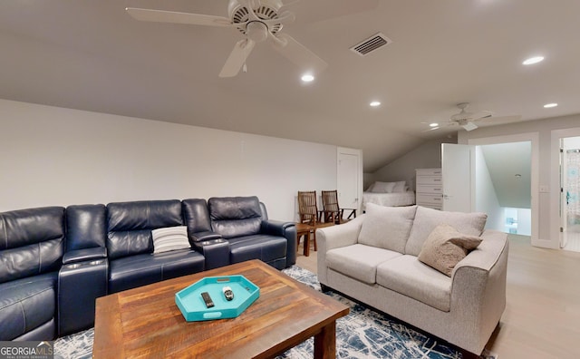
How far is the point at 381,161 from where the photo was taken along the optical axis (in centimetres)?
770

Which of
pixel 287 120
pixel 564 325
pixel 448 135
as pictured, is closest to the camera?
pixel 564 325

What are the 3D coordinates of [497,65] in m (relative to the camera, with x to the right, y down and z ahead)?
(2.19, -1.20, 2.44)

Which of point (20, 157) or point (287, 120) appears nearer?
point (20, 157)

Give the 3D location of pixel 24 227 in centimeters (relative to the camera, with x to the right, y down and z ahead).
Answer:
(-245, 44, 213)

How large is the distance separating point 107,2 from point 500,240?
3.53 meters

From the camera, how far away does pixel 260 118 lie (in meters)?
3.99

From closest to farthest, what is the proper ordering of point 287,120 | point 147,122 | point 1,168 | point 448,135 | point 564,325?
point 564,325 → point 1,168 → point 147,122 → point 287,120 → point 448,135

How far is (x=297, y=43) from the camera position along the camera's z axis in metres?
1.50

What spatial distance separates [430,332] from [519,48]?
2.58m

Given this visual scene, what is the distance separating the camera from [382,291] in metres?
2.01

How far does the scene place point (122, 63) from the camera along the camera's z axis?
7.79 ft

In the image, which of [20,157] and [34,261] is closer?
[34,261]

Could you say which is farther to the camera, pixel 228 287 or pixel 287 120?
pixel 287 120

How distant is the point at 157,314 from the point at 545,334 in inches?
115

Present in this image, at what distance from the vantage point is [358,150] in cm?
636

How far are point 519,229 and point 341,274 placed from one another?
25.6ft

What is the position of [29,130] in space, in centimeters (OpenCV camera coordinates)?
(-294, -55, 260)

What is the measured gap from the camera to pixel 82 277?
191 centimetres

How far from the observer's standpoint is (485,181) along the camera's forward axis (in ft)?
19.1

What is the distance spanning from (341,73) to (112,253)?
3.21 m

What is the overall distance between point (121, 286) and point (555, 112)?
6806 mm

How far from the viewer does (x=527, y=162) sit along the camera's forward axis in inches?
212
